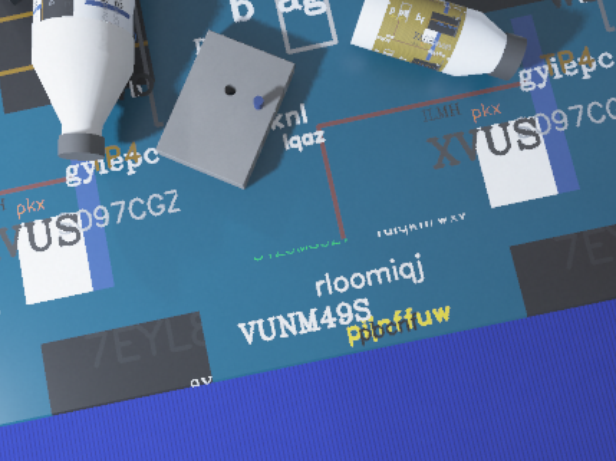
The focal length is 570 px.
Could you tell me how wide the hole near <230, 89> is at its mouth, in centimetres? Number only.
0.8
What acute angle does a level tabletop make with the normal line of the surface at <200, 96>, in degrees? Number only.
90
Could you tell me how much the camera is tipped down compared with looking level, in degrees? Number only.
85
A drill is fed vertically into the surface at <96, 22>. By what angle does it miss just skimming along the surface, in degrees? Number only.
58
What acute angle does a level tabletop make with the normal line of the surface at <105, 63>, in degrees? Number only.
39
